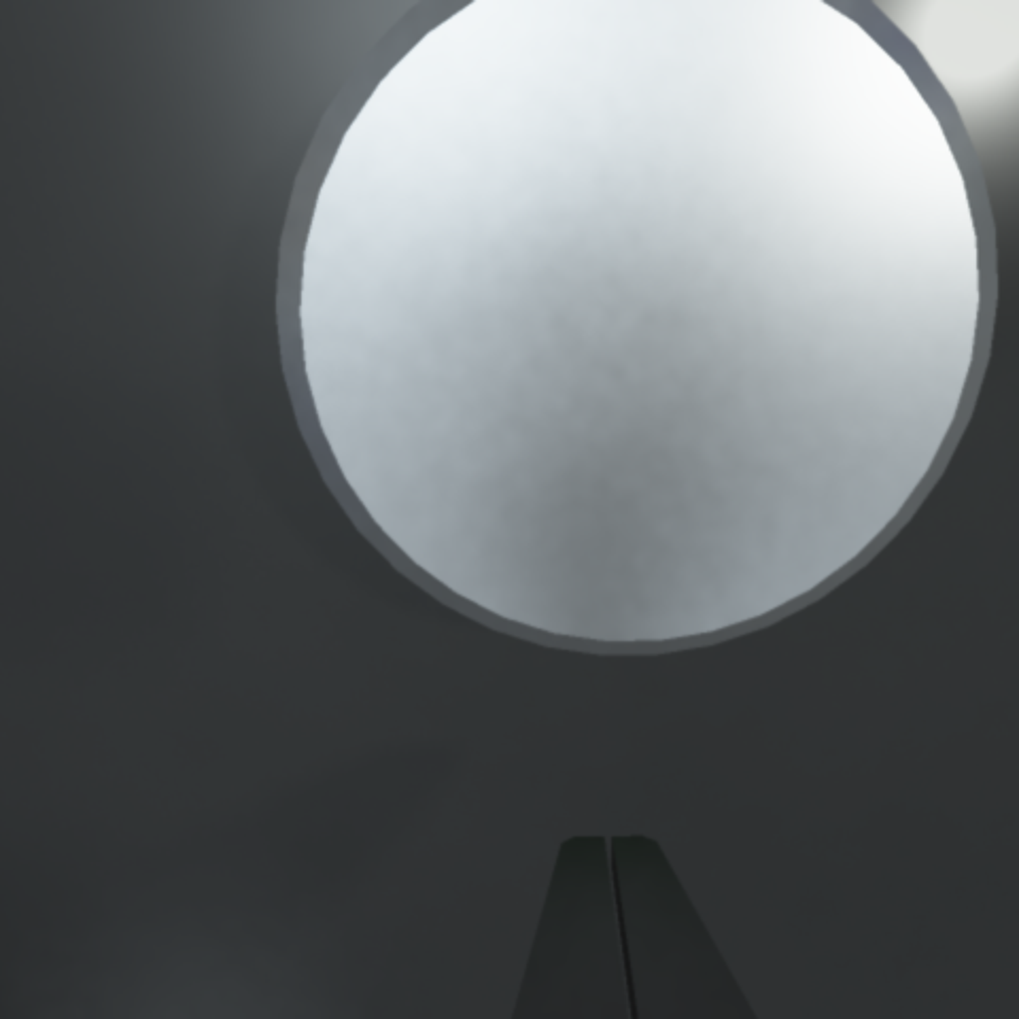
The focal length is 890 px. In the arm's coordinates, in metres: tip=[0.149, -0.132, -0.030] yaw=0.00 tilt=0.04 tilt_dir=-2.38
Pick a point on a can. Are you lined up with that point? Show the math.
Can: at (635, 306)
Going straight down, the gripper lands at: (590, 653)
Gap right in the image: about 0.003 m
Gap up in the image: about 0.061 m
Image right, in the arm's axes = (cos(yaw), sin(yaw)) = (cos(0.00), sin(0.00)) = (1.000, 0.000)
Image up, in the arm's axes = (-sin(yaw), cos(yaw)) = (0.000, 1.000)
Move = gap right * image right + gap up * image up = 0.003 * (1.000, 0.000) + 0.061 * (0.000, 1.000) = (0.003, 0.061) m
New position = tip + move = (0.149, -0.132) + (0.003, 0.061) = (0.152, -0.071) m
Distance to move = sqrt(0.003^2 + 0.061^2) = 0.061 m
Lined up (within 0.02 m)? 0.061 >= 0.02, so no
